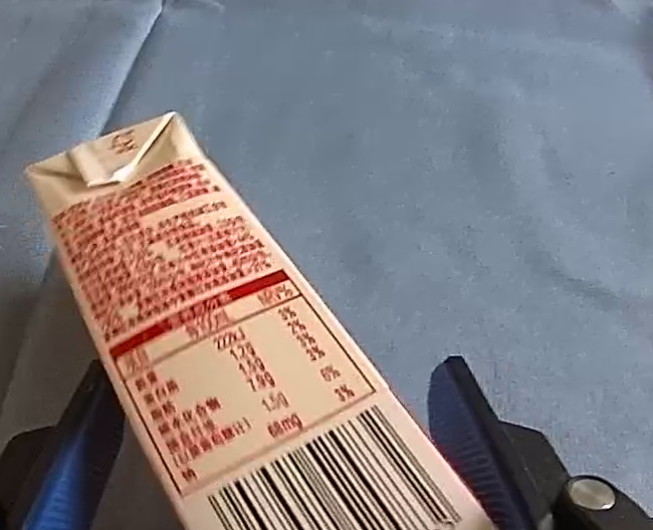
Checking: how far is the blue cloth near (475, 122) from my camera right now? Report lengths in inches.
roughly 8.3 inches
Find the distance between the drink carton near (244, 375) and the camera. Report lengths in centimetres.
roughly 9.2 centimetres
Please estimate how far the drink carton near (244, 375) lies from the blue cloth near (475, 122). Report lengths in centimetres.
roughly 15.2 centimetres
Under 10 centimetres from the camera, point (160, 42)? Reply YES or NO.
NO
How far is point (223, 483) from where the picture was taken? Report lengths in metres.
roughly 0.082 metres
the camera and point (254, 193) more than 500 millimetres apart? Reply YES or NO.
NO
